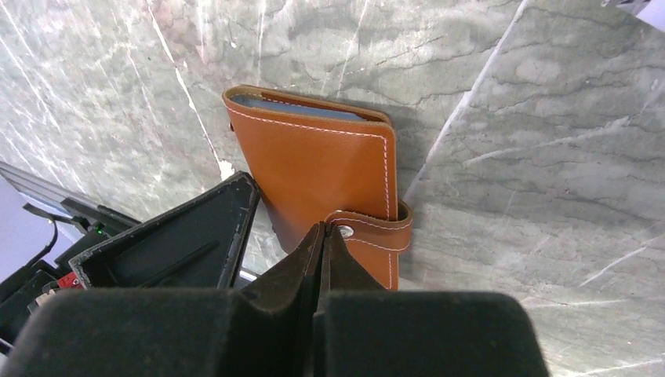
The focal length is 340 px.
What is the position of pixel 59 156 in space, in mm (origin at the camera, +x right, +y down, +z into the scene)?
(-289, -31, 349)

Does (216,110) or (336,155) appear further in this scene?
(216,110)

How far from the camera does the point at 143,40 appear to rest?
6.36 inches

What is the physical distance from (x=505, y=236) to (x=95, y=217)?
457 mm

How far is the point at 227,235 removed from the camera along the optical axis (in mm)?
162

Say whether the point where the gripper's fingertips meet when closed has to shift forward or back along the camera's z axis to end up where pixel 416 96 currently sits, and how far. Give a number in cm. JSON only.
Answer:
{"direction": "back", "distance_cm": 3.5}

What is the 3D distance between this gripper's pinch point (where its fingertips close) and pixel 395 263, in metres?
0.04

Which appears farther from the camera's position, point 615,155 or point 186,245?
point 186,245

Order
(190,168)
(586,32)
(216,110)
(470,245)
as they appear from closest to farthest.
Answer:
(586,32) < (470,245) < (216,110) < (190,168)

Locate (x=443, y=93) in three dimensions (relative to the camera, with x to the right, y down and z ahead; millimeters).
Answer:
(34, -30, 109)

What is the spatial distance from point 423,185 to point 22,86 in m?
0.33

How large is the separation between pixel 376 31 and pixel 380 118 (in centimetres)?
3.0

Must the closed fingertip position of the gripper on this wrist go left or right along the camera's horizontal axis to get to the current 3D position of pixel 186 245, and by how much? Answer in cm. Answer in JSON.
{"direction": "left", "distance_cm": 6.4}

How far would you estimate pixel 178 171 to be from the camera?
0.784ft

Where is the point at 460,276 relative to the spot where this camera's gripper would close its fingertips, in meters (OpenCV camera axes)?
(0.066, 0.025, 0.019)

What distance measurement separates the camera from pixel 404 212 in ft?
0.49

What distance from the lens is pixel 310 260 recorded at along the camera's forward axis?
0.10 m

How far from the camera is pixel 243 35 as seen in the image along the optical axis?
13.1cm

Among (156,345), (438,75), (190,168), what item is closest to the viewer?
(156,345)

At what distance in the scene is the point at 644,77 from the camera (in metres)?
0.08

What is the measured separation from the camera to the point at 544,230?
0.413 ft

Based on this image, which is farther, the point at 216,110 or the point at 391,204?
the point at 216,110

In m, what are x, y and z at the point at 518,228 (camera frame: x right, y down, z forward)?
(0.070, 0.016, 0.131)

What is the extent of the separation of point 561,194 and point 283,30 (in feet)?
0.37

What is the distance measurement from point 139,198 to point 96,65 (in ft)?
0.50

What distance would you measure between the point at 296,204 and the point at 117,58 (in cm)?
12.6

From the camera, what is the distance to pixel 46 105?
271 millimetres
